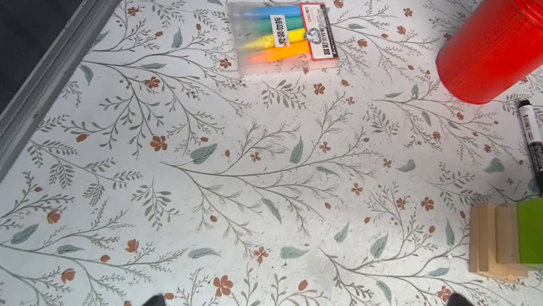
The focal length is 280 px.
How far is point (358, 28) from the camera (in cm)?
42.9
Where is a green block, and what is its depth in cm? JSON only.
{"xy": [533, 235], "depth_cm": 27.9}
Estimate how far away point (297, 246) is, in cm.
31.0
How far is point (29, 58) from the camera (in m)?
0.360
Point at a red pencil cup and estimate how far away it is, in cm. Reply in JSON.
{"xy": [517, 30], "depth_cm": 31.0}
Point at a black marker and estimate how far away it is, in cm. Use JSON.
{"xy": [525, 108], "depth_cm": 41.6}
